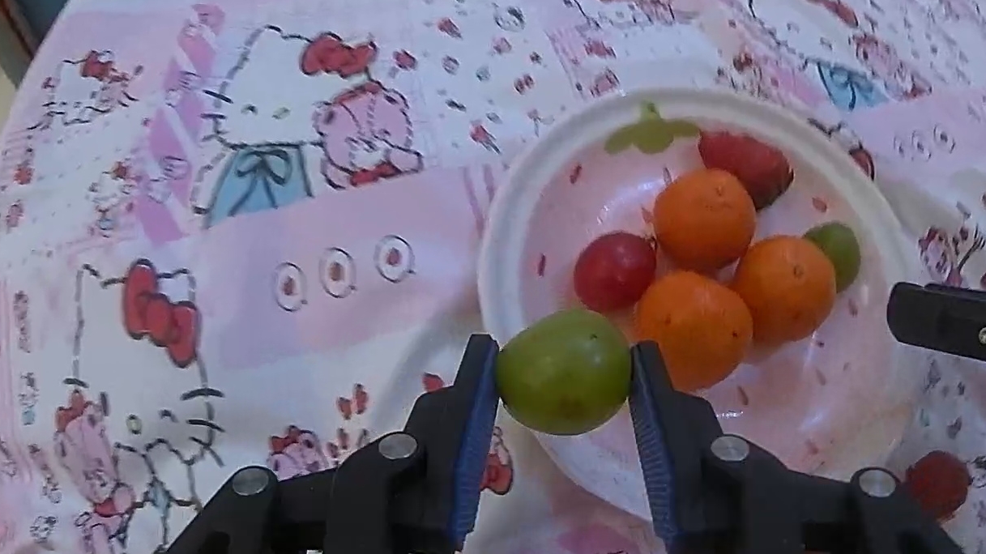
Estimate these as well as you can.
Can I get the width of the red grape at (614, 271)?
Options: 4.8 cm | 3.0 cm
3.0 cm
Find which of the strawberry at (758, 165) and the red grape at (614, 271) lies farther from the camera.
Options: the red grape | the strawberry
the strawberry
